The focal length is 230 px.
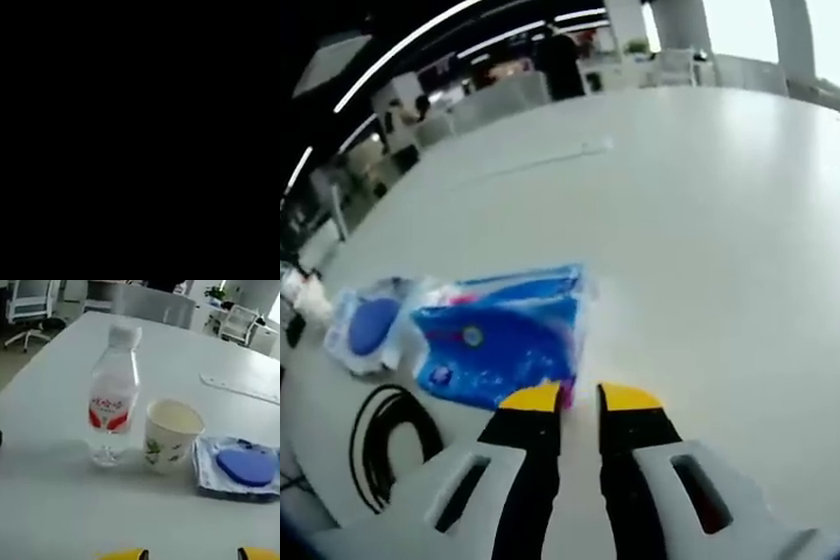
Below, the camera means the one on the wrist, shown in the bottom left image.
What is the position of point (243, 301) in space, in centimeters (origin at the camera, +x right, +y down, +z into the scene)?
(222.6, -287.6, 448.2)

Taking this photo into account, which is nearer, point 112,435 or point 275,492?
point 112,435

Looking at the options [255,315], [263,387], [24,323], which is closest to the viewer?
[263,387]

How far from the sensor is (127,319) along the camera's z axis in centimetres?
99.1

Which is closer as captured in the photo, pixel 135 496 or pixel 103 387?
pixel 103 387

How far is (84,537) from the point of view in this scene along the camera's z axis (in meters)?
0.212

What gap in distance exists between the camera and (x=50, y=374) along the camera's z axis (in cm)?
46.4

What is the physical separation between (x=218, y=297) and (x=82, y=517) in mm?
3807

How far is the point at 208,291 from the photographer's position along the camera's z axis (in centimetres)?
322.8

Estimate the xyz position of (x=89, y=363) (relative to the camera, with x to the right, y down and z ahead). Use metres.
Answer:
(-0.126, -0.135, 0.532)

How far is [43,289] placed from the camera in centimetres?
206.7

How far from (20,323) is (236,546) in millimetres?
3086

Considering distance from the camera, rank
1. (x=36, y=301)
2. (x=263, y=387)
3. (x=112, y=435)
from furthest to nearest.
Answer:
(x=36, y=301) → (x=263, y=387) → (x=112, y=435)

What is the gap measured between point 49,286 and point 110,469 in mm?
2560

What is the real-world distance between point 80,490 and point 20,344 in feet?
9.221

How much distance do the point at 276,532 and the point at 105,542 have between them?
0.730 ft

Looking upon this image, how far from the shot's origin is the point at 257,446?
378 millimetres

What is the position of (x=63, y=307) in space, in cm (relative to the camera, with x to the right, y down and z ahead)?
(-161.1, -220.5, 395.5)

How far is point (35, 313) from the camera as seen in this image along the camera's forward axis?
213.2cm

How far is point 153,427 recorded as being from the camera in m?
0.262

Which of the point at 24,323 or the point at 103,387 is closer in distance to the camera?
the point at 103,387

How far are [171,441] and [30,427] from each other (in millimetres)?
218

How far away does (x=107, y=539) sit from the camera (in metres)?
0.214
